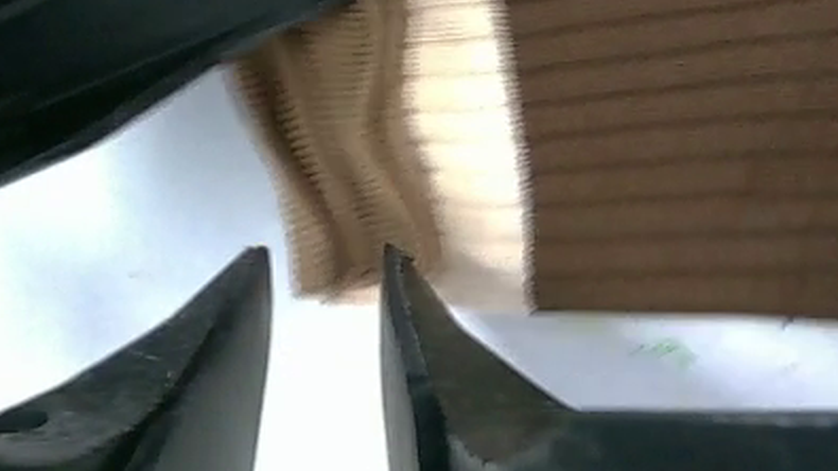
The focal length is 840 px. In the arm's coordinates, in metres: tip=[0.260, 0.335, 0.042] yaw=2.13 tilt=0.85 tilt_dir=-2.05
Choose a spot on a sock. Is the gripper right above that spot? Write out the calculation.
Sock: pixel (718, 90)
Where the gripper would land: (389, 241)
Error right in the picture: about 0.060 m
Error up in the picture: about 0.033 m
Picture right, in the arm's axes = (cos(yaw), sin(yaw)) = (cos(2.13), sin(2.13)) = (-0.531, 0.848)
Picture up, in the arm's axes = (-sin(yaw), cos(yaw)) = (-0.848, -0.531)
Move = error right * picture right + error up * picture up = 0.060 * (-0.531, 0.848) + 0.033 * (-0.848, -0.531) = (-0.060, 0.033) m
Target = tip + move = (0.260, 0.335) + (-0.060, 0.033) = (0.200, 0.368) m
Distance to move = sqrt((-0.060)^2 + 0.033^2) = 0.068 m
Lined up (within 0.02 m)? 0.068 >= 0.02, so no
